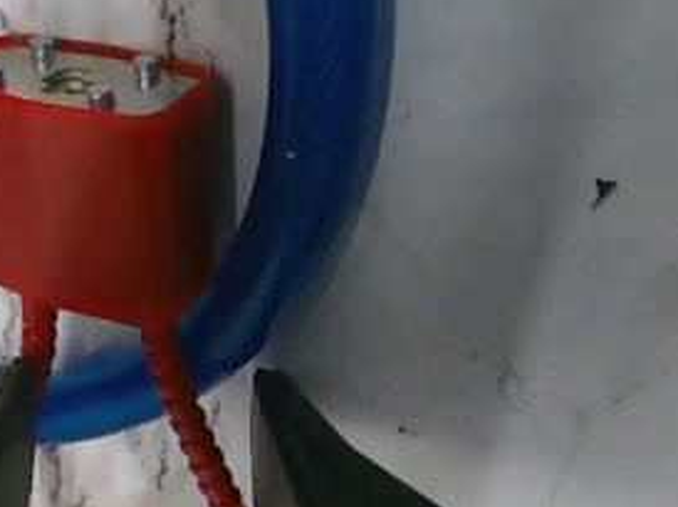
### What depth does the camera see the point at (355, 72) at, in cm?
Approximately 10.9 cm

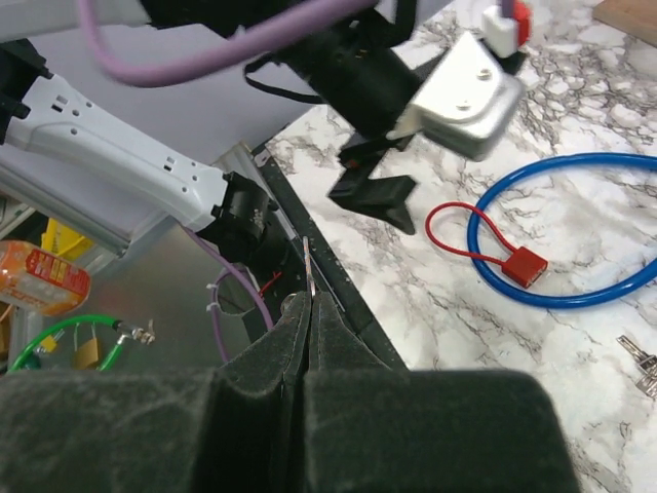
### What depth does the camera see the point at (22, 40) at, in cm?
Approximately 33.2 cm

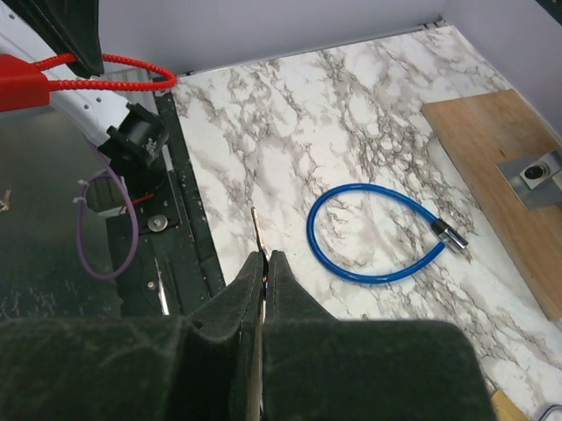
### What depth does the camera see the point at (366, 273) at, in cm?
Approximately 53.2 cm

